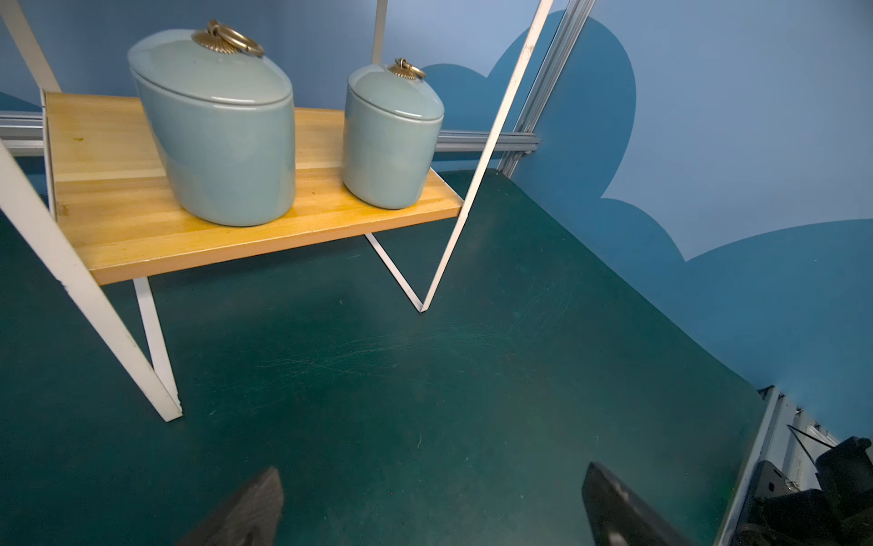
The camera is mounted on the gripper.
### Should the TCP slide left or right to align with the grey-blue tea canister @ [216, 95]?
Left

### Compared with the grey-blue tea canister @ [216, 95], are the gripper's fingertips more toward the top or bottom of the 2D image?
Bottom

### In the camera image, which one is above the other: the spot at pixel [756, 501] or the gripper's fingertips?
The gripper's fingertips

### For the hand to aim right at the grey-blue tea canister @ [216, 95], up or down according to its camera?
Up

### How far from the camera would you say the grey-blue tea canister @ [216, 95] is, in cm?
14.9 centimeters

